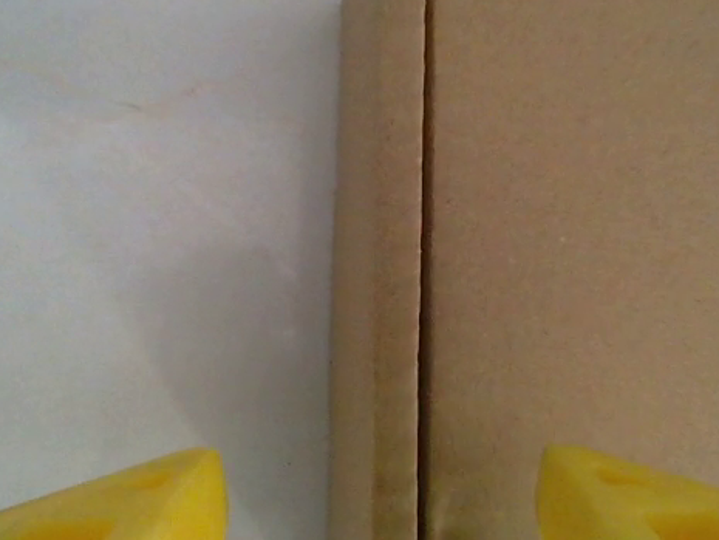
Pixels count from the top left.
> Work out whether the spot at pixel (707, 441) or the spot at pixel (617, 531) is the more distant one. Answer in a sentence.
Comparing the spot at pixel (707, 441) with the spot at pixel (617, 531), the object at greater depth is the spot at pixel (707, 441).
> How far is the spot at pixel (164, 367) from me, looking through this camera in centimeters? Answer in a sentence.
Measured from the camera, the spot at pixel (164, 367) is 14.1 centimetres away.
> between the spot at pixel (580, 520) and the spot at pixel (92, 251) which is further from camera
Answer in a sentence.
Between the spot at pixel (92, 251) and the spot at pixel (580, 520), the one that lies farther from the camera is the spot at pixel (92, 251).
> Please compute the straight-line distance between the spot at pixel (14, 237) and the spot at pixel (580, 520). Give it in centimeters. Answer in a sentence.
Going straight from the spot at pixel (14, 237) to the spot at pixel (580, 520) covers 12.6 centimetres.
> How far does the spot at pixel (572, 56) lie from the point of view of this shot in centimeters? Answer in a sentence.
Along the camera's viewing axis, the spot at pixel (572, 56) is 12.0 centimetres out.
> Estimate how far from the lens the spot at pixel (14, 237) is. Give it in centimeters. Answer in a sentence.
The picture puts the spot at pixel (14, 237) at a depth of 13.5 centimetres.
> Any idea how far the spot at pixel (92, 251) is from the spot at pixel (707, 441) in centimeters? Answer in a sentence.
The estimated distance from the spot at pixel (707, 441) to the spot at pixel (92, 251) is 13.7 centimetres.
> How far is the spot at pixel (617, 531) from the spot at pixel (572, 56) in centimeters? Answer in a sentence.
Taking depth into account, the spot at pixel (617, 531) and the spot at pixel (572, 56) are 9.1 centimetres apart.
